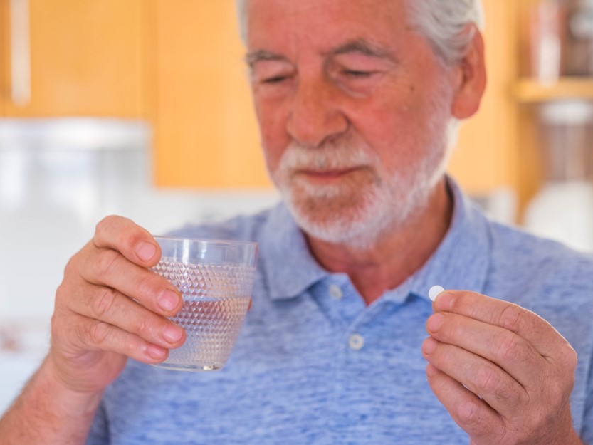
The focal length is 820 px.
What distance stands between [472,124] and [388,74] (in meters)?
1.21

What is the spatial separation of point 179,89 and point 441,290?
163 cm

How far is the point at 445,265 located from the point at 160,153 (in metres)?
1.33

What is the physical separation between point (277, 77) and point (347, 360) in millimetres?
414

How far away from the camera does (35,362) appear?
259 centimetres

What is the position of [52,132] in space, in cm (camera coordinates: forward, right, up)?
(251, -75, 27)

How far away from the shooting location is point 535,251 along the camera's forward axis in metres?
1.22

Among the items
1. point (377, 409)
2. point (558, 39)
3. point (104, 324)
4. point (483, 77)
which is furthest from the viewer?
point (558, 39)

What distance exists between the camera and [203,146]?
7.71 feet

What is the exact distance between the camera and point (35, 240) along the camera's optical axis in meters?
2.68

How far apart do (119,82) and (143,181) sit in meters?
0.44

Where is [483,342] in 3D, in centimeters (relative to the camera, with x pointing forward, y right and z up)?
(78, 18, -11)

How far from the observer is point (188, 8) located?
2.34 meters

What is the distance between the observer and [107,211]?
2.70 metres

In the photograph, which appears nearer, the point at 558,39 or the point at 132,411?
the point at 132,411

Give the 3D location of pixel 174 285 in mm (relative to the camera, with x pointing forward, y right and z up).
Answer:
(853, -127, -65)

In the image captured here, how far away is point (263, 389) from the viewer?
1.13m

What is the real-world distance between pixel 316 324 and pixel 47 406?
38 centimetres

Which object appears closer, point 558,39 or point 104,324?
point 104,324

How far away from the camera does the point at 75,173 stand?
2700 mm

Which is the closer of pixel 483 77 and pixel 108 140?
pixel 483 77

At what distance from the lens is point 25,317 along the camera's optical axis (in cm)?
265

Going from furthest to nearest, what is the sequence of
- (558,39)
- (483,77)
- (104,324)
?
(558,39), (483,77), (104,324)
